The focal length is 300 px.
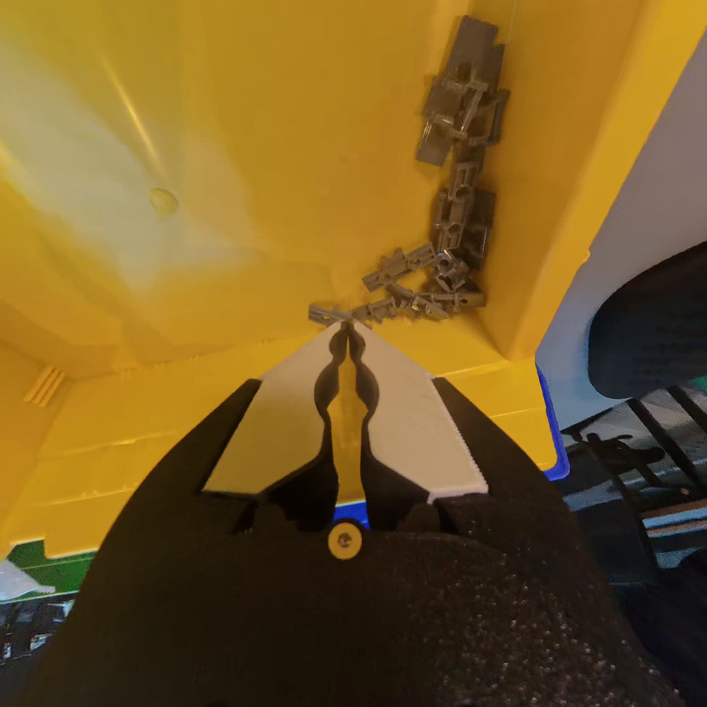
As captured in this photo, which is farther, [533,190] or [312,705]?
[533,190]

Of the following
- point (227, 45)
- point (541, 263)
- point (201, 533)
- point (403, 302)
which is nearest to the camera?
point (201, 533)

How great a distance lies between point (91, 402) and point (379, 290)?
18.9 centimetres

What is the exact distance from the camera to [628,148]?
79mm

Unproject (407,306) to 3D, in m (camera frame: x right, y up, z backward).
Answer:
(0.029, 0.026, -0.163)

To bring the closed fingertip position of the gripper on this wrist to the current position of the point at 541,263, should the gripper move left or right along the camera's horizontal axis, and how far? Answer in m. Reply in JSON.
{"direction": "right", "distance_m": 0.069}

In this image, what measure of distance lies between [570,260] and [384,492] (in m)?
0.104

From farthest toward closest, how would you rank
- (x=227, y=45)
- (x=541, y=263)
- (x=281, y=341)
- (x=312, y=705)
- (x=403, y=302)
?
(x=281, y=341)
(x=403, y=302)
(x=541, y=263)
(x=227, y=45)
(x=312, y=705)

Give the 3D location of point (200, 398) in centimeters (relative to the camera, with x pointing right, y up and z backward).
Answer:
(-8.9, -2.6, -17.2)

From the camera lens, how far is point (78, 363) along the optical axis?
18.3 cm

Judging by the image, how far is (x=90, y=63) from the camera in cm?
8.7

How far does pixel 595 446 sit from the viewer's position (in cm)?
156.6

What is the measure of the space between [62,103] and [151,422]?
143 mm

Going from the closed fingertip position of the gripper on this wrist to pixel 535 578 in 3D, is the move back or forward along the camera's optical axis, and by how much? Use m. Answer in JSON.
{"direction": "back", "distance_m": 0.105}

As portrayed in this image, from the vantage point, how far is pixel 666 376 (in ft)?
0.870

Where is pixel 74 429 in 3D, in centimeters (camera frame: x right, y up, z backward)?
(-16.5, -4.5, -17.5)

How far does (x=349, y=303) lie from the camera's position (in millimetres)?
174

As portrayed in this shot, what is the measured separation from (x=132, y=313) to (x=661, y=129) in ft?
0.851

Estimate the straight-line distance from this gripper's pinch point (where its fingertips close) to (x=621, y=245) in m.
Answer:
0.161

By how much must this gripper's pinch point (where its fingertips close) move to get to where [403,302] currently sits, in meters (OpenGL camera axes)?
(0.028, 0.014, -0.012)

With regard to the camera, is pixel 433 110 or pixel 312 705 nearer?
pixel 312 705

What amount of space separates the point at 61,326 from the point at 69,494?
8.9 centimetres

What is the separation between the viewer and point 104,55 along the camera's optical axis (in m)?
0.086

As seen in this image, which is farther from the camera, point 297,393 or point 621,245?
point 621,245

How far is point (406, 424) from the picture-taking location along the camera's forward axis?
0.263 ft

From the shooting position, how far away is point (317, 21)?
0.284 ft

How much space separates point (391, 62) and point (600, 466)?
1968 millimetres
